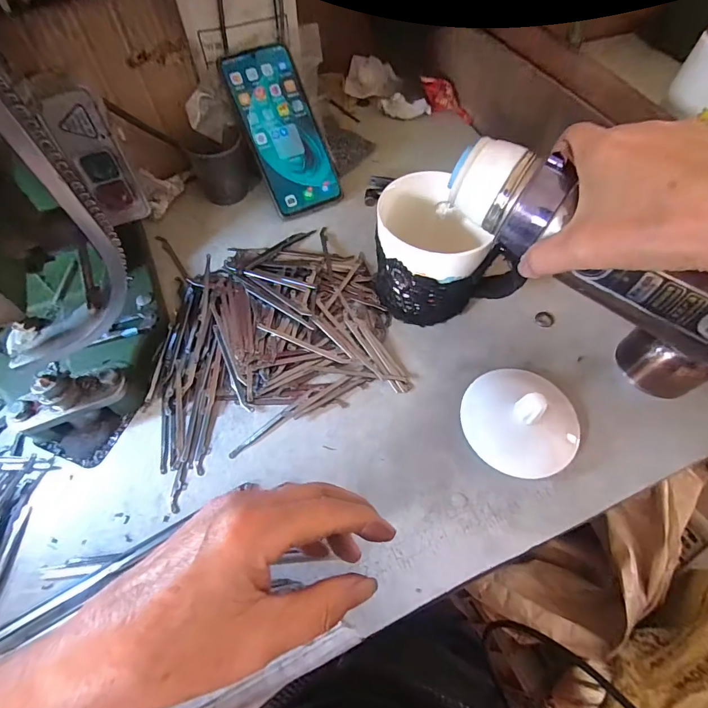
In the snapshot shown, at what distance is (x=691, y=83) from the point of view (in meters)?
0.425

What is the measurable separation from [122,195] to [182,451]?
0.215 m

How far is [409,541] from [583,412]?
177 mm

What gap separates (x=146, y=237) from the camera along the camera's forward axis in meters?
0.424

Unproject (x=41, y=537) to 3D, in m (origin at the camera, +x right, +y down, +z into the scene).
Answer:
(-0.212, 0.125, 0.277)

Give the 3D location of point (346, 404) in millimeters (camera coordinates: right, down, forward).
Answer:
(-6, 41, 329)

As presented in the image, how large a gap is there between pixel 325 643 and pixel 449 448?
153 millimetres

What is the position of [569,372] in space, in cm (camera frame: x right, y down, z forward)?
(18.7, 1.6, 35.2)

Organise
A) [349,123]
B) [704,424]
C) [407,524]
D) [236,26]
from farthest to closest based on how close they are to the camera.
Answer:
[349,123] > [236,26] > [704,424] > [407,524]

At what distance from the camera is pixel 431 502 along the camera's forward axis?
0.294 m

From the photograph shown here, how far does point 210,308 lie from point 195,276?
45mm

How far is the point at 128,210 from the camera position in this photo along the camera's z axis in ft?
1.123

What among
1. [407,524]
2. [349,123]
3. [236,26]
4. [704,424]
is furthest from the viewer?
[349,123]

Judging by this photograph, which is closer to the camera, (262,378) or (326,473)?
(326,473)

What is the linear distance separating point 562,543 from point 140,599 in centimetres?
53.2

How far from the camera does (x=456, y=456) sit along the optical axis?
12.15 inches

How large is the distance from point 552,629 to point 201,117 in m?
0.660

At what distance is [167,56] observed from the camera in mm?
385

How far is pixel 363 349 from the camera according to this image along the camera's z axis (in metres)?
0.352

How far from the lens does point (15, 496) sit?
0.286m

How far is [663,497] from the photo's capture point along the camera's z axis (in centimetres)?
49.0

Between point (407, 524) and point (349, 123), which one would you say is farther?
point (349, 123)
